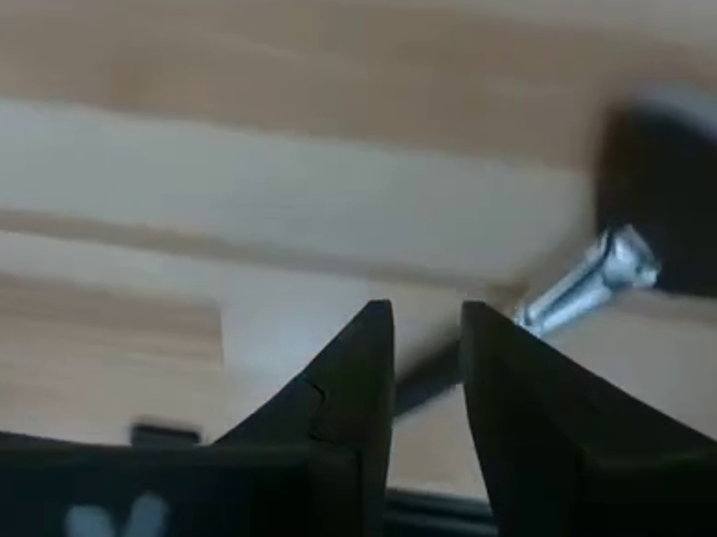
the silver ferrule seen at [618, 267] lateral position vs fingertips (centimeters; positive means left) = -5.9
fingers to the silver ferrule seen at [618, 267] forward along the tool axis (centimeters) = 5.5
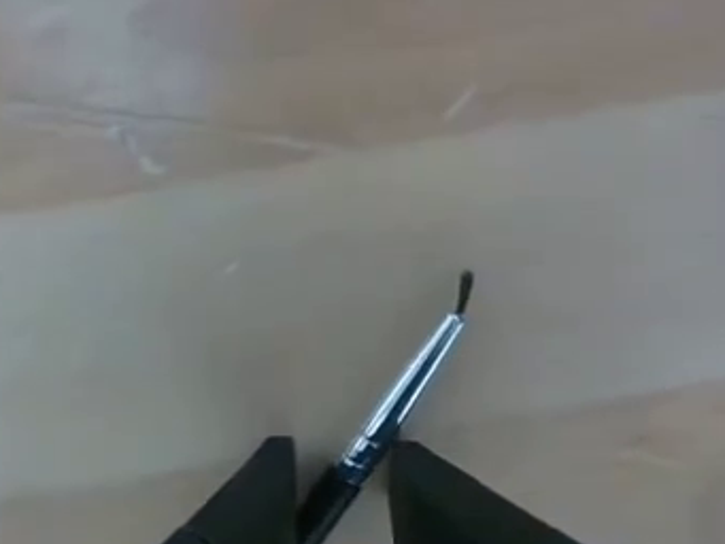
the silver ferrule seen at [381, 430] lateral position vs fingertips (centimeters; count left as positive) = -0.6
